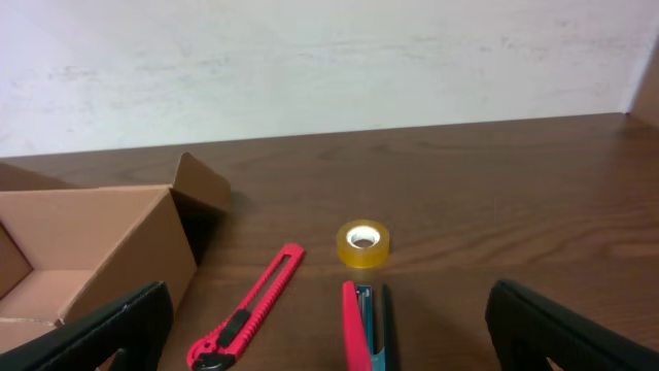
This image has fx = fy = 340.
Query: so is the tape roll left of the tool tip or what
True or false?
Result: false
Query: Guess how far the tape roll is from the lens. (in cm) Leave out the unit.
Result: 35.7
